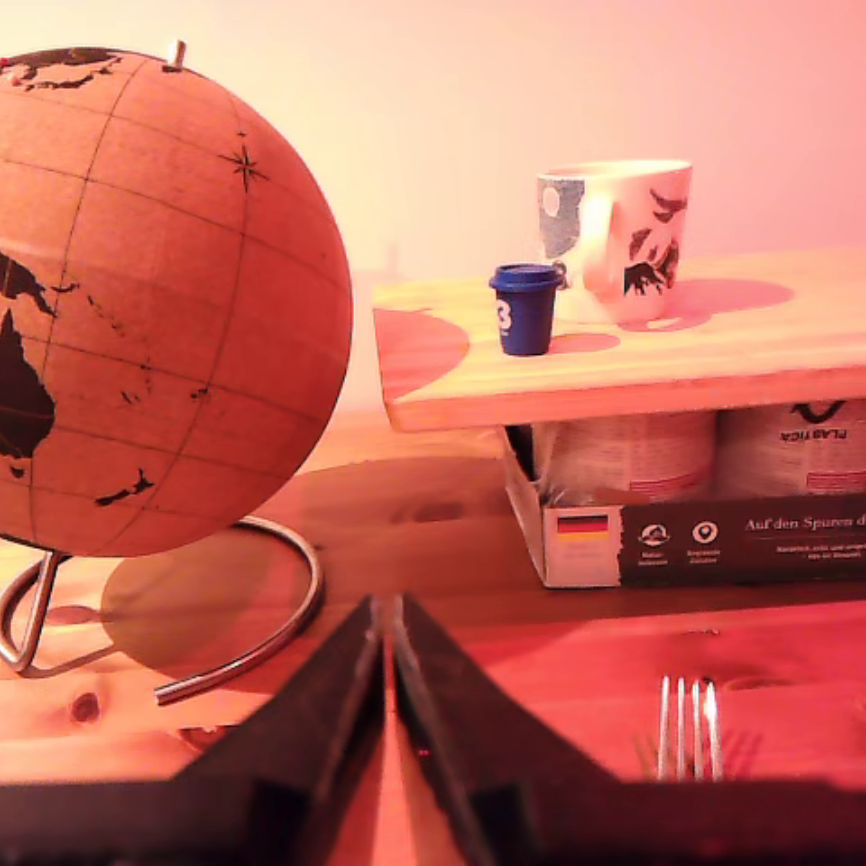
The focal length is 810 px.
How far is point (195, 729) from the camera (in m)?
0.404
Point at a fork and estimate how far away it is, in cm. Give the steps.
Location: (704, 765)
Edge pixels: (659, 728), (718, 728)
Size in pixels = 718 − 659 = 59 px
Physical size ≈ 2.6 cm
Depth = focal length × physical size ÷ size in pixels = 810 × 2.6 ÷ 59 = 35.7 cm
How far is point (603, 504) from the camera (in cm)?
45.3
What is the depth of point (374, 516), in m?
0.615
